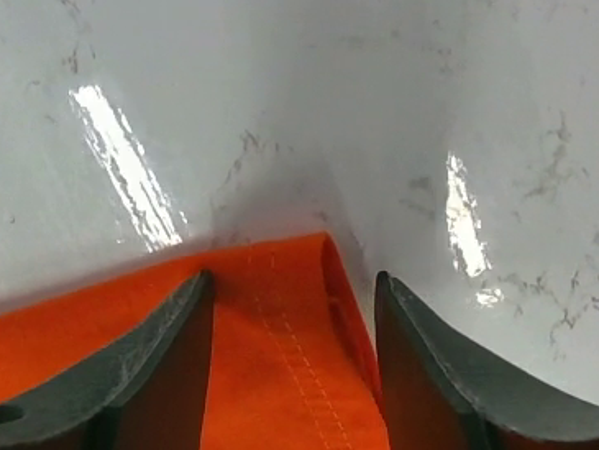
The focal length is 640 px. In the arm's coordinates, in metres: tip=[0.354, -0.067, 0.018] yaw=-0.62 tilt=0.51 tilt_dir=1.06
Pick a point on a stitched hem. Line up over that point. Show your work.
Stitched hem: at (338, 442)
Going straight down, the gripper lands at: (293, 288)
Gap right in the picture: about 0.011 m
Gap up in the picture: about -0.047 m
Picture right, in the arm's axes = (cos(yaw), sin(yaw)) = (cos(-0.62), sin(-0.62)) = (0.814, -0.581)
Picture up, in the arm's axes = (-sin(yaw), cos(yaw)) = (0.581, 0.814)
Move = gap right * picture right + gap up * picture up = 0.011 * (0.814, -0.581) + (-0.047) * (0.581, 0.814) = (-0.018, -0.045) m
Goal = tip + move = (0.354, -0.067) + (-0.018, -0.045) = (0.336, -0.112) m
Distance to move = sqrt((-0.018)^2 + (-0.045)^2) = 0.048 m
Lined up before the move (within 0.02 m)? 0.048 >= 0.02, so no
